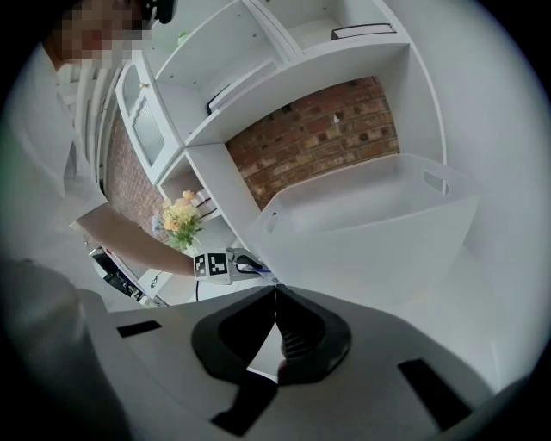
brick wall position in the image ... (x=318, y=137)
distance from pixel (x=313, y=190) to pixel (x=365, y=173) ... 15.1 cm
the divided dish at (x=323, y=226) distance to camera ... not in view
